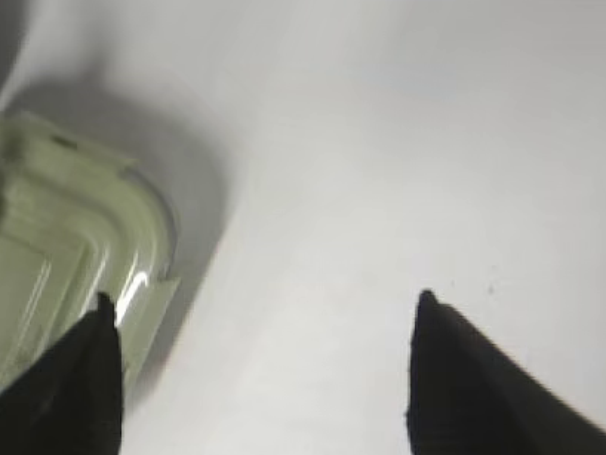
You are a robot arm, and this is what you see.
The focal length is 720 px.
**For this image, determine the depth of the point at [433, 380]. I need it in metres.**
0.107 metres

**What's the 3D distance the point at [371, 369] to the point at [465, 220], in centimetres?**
7.1 centimetres

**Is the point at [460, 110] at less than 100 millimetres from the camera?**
No

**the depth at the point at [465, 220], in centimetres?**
28.2 centimetres

